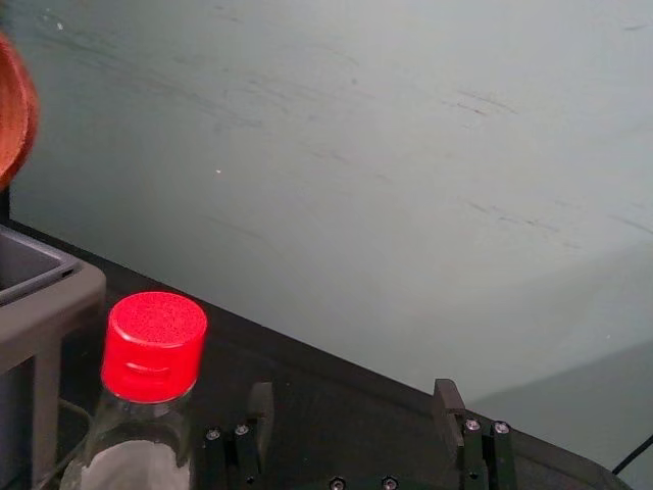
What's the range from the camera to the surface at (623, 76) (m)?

About 0.515 metres.

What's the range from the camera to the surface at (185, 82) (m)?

About 0.644 metres.

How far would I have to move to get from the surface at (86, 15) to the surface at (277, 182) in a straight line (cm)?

About 40.5 centimetres.

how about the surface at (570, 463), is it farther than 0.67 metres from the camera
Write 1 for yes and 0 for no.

0

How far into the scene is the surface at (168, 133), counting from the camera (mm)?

About 682 millimetres.

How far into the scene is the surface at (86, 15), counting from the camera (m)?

About 0.641 metres.

